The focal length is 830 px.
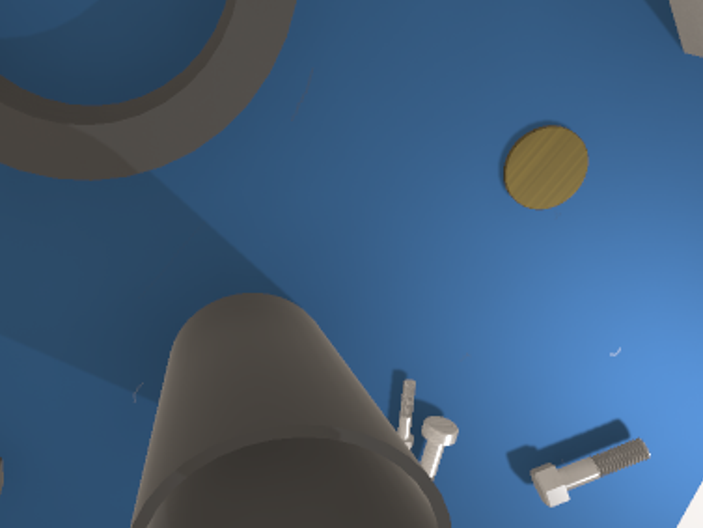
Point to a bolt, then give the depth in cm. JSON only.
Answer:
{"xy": [407, 413], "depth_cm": 27.3}

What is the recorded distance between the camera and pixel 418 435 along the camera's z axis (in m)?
0.284

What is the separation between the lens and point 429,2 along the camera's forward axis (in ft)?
0.757

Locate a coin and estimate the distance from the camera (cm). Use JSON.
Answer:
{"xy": [545, 166], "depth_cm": 25.4}

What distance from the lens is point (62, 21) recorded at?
0.211 m

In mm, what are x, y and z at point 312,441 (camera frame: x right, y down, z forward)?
(-12, 54, 253)

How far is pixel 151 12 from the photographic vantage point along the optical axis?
215 mm

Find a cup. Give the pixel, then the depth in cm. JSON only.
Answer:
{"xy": [273, 514], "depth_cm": 23.4}

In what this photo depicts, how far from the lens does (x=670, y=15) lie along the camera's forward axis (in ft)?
0.810

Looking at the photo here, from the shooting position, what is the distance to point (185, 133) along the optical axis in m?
0.205

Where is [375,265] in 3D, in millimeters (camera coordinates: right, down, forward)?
(7, 1, 256)

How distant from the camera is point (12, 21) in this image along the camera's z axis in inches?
8.18

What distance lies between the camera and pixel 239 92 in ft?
0.669
